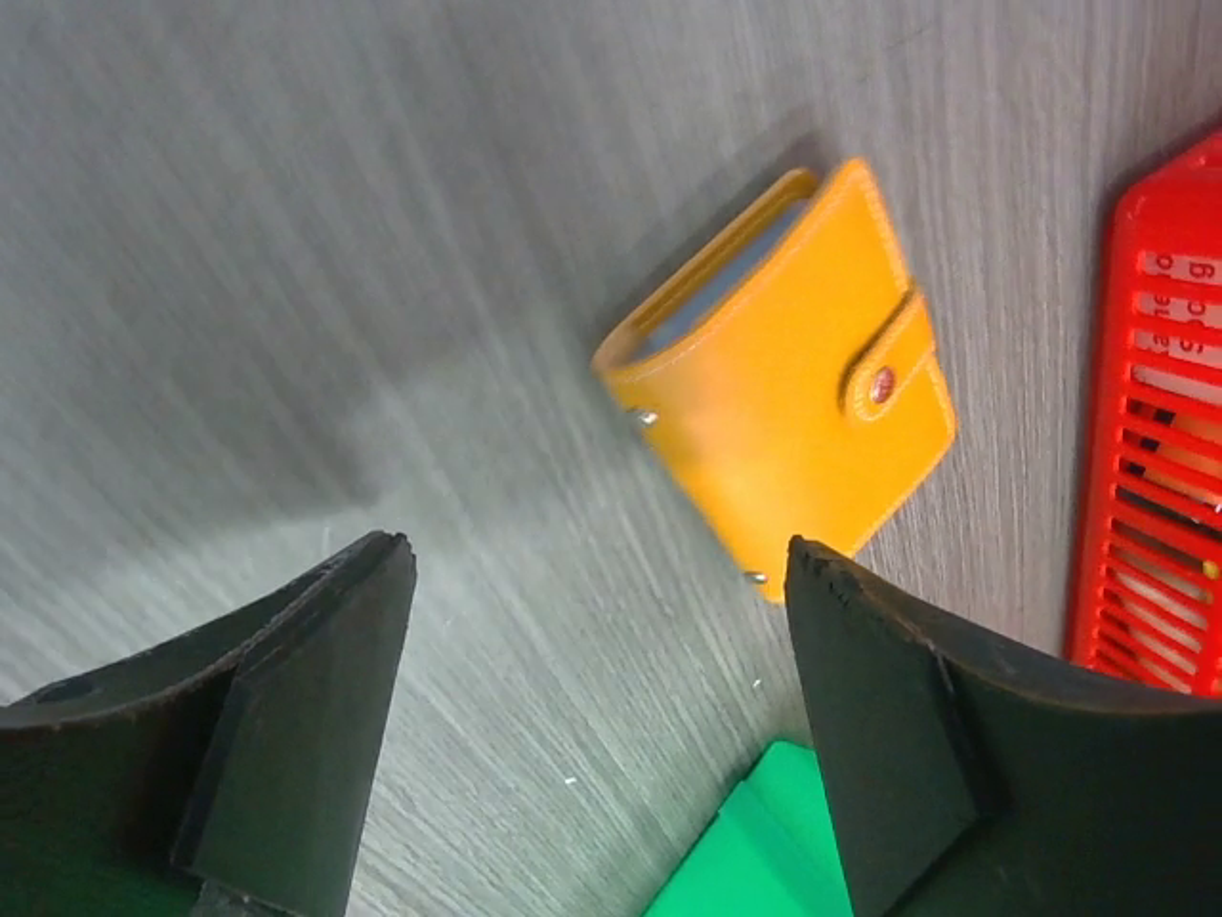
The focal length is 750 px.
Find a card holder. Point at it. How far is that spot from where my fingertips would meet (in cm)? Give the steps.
Where the fingertips would meet: pixel (596, 554), depth ≈ 14.9 cm
Card holder: pixel (778, 377), depth ≈ 17.2 cm
Ahead = object depth - fingertip depth = 17.2 - 14.9 = 2.3 cm
Right of the fingertips ≈ 4.1 cm
Down from the fingertips ≈ -3.8 cm
Total distance = √(ahead² + right² + down²) = √(2.3² + 4.1² + (-3.8)²) = 6.0 cm
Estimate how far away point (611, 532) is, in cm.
19.7
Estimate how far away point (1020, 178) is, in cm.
22.4
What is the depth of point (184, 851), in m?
0.069
